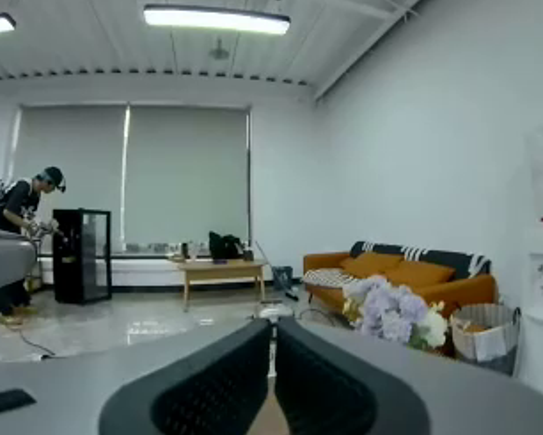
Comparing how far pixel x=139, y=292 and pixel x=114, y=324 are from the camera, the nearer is pixel x=114, y=324.
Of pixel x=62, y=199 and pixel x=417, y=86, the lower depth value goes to pixel x=417, y=86.
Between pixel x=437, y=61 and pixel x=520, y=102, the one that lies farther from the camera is pixel x=437, y=61.
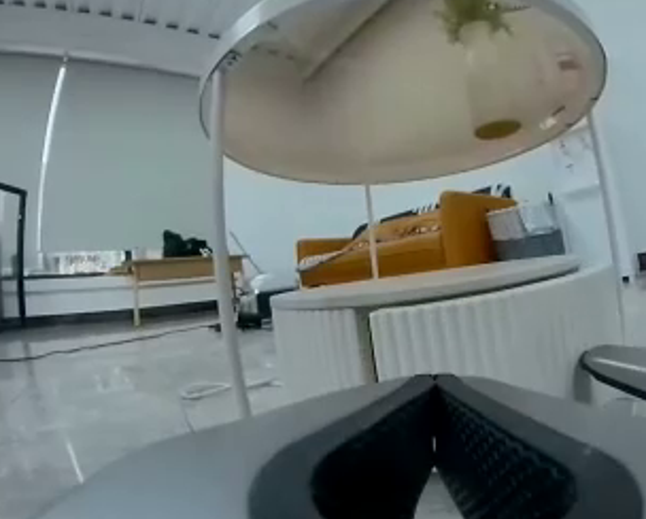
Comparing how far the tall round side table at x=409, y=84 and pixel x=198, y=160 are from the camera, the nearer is the tall round side table at x=409, y=84.
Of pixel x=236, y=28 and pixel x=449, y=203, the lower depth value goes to pixel x=236, y=28.
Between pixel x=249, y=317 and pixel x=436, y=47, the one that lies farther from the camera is pixel x=249, y=317.
